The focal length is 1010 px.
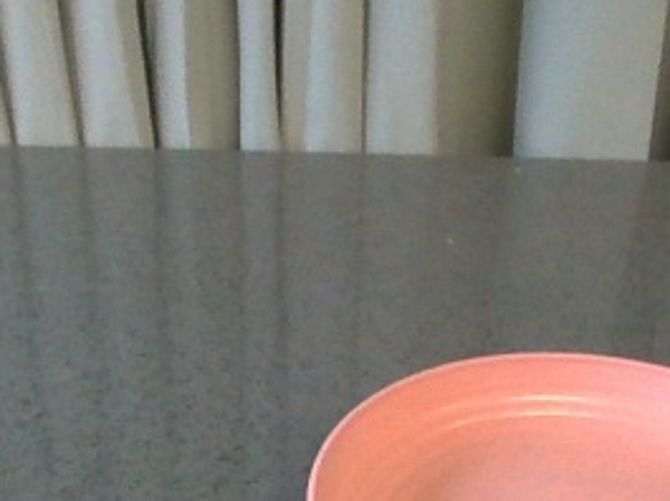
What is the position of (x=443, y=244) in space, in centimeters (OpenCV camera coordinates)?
(6.3, -0.3, 59.3)

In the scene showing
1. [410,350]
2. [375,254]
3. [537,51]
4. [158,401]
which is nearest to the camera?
[158,401]

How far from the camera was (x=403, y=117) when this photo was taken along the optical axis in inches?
28.41

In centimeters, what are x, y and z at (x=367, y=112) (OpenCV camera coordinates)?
(2.3, -9.6, 72.6)

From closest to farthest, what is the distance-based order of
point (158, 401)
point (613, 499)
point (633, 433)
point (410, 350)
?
point (613, 499), point (633, 433), point (158, 401), point (410, 350)

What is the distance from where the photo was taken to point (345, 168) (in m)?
0.71

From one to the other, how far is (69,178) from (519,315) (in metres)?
0.33

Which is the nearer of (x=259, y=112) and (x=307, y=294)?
(x=307, y=294)

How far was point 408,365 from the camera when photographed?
1.504ft

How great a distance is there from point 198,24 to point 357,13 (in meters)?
0.11

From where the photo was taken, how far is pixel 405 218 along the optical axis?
2.051ft

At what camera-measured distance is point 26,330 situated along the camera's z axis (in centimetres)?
48.1

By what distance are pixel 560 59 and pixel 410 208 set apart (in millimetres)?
164

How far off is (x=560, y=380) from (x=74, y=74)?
0.45m

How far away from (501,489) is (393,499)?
43 millimetres

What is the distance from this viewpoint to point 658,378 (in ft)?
1.31

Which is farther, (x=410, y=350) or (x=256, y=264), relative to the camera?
(x=256, y=264)

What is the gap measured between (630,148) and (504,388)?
383 millimetres

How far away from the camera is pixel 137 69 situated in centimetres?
71.2

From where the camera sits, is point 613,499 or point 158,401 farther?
point 158,401

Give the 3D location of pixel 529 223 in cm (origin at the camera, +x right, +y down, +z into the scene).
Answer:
(11.9, -1.5, 62.1)

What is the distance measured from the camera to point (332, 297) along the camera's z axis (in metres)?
0.52

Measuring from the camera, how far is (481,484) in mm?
366
